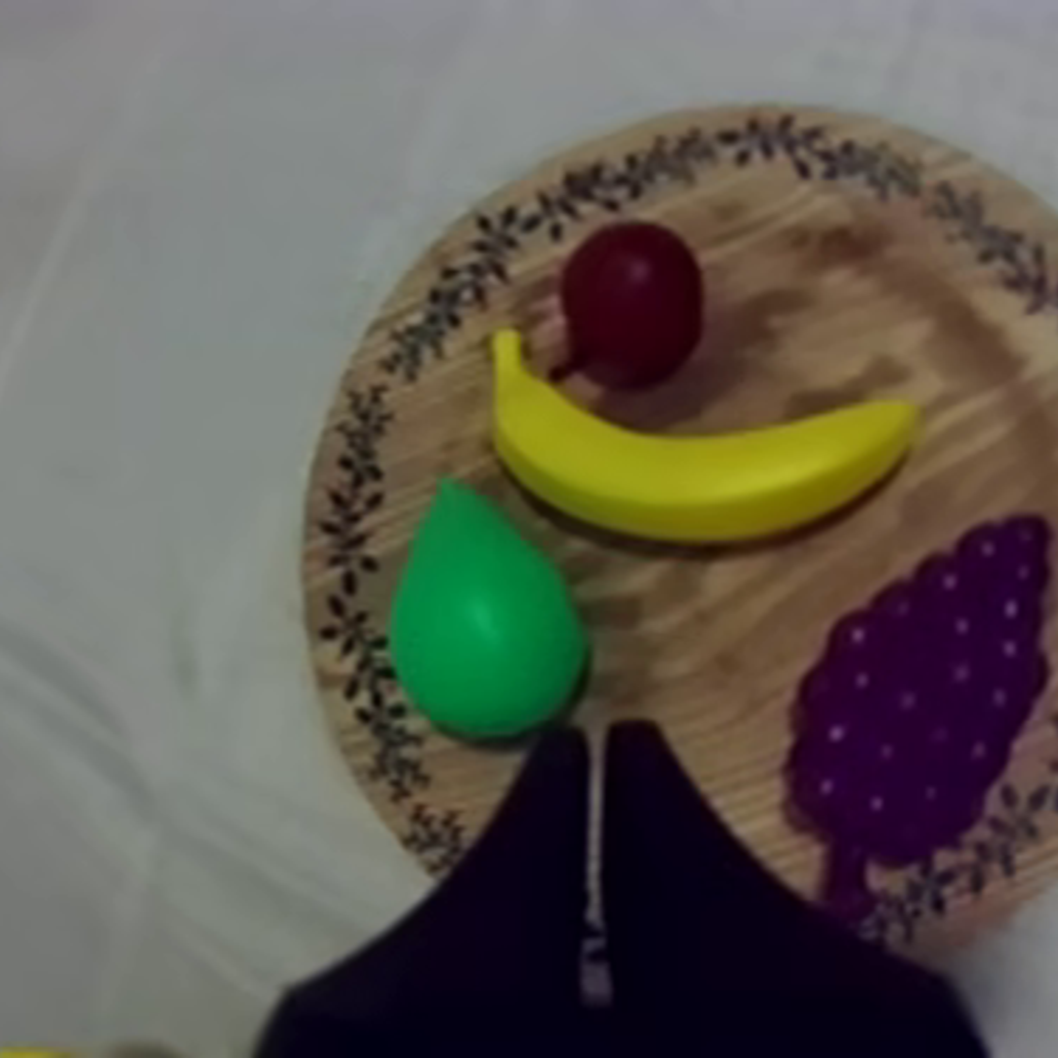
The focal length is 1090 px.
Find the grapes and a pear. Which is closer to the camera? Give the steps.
Grapes: at (921, 704), depth: about 30.0 cm
Pear: at (488, 617), depth: about 33.7 cm
Comparison: 30.0 < 33.7
Closer: grapes
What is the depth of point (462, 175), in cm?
44.8
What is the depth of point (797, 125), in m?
0.394
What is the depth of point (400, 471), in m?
0.416
